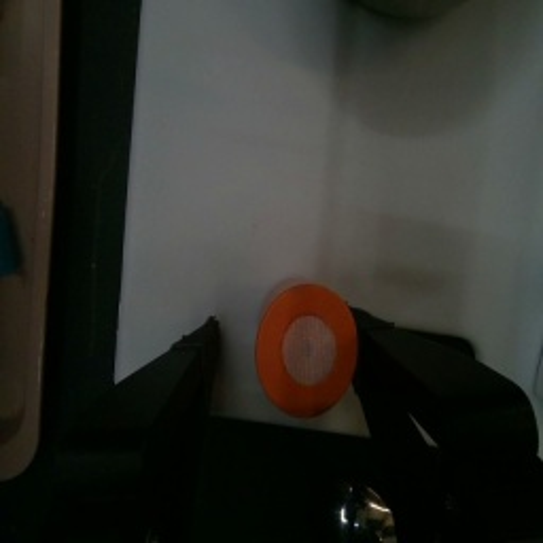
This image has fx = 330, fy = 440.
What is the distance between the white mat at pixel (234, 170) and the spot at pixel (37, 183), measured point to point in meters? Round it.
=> 0.09 m
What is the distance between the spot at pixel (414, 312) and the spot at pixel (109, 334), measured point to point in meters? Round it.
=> 0.16 m
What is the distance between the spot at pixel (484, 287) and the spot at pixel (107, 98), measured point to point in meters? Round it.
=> 0.20 m
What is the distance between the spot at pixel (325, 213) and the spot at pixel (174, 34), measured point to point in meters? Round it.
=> 0.10 m
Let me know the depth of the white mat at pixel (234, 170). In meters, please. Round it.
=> 0.16 m
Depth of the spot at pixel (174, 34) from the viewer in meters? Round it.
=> 0.16 m
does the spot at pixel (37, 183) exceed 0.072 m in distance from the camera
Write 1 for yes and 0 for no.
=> 1
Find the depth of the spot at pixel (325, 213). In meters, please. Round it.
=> 0.17 m
